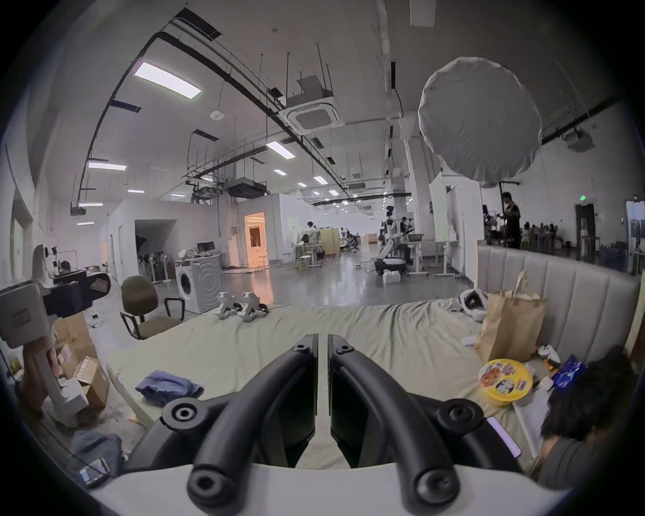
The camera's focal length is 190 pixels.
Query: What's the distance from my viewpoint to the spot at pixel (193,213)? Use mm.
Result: 6476 mm
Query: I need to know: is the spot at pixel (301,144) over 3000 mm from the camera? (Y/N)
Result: Y
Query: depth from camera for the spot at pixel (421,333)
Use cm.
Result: 77.1 cm
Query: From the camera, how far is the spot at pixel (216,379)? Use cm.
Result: 54.6 cm
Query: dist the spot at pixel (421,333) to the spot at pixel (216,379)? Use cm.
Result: 88.8 cm
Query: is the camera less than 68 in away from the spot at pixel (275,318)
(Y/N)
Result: Y
